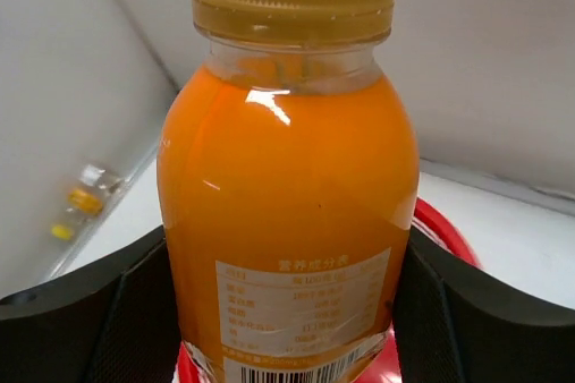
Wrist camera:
Query: my fingertips and the orange bottle, less than 40 mm apart?
Result: no
